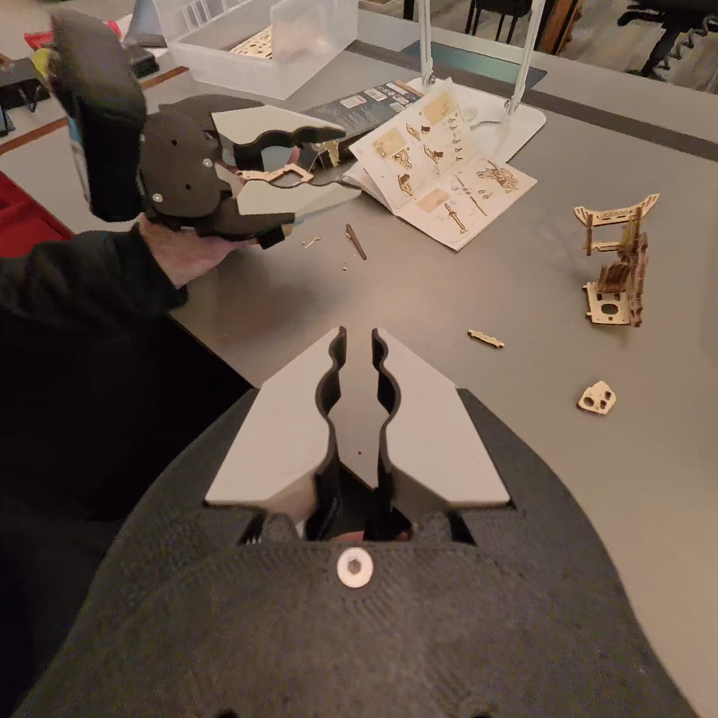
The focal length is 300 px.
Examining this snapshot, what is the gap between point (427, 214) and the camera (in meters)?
0.347

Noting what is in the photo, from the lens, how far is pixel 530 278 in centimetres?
30.2

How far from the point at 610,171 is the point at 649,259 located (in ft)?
0.489

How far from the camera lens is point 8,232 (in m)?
1.059

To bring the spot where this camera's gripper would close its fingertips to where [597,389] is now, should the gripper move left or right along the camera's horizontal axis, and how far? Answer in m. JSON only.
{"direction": "right", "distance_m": 0.191}

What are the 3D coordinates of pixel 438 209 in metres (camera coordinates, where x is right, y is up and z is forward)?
(0.093, 0.173, 0.350)

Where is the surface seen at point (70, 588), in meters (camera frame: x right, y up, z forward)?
(-0.176, -0.140, 0.184)

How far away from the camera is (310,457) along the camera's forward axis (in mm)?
72

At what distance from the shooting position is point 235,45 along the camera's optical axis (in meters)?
0.577

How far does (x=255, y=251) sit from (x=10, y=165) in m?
0.411

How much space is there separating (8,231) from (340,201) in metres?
1.493

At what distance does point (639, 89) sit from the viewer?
1.531 ft

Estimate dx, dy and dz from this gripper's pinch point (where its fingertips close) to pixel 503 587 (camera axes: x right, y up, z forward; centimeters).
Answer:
(2.2, -5.1, -10.5)

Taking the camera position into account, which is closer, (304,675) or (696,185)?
(304,675)

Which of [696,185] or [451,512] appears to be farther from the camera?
[696,185]

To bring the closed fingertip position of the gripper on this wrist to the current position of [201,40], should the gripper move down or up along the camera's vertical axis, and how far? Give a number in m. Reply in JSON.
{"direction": "up", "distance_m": 0.533}

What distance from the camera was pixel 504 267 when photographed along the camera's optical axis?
31.1cm

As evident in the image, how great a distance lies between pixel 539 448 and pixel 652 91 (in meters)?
0.621

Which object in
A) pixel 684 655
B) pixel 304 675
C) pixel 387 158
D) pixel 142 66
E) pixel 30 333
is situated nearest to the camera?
pixel 304 675

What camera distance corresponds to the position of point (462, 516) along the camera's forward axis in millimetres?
61

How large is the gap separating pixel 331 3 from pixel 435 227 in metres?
0.470

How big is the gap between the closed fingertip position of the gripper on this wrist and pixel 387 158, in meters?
0.291

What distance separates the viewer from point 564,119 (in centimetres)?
43.5

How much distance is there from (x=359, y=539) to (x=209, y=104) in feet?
1.062

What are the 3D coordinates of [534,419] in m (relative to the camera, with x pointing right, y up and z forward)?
(0.138, -0.048, 0.236)

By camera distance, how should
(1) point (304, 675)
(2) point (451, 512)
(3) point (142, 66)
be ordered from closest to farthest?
(1) point (304, 675)
(2) point (451, 512)
(3) point (142, 66)

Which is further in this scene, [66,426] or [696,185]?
[696,185]
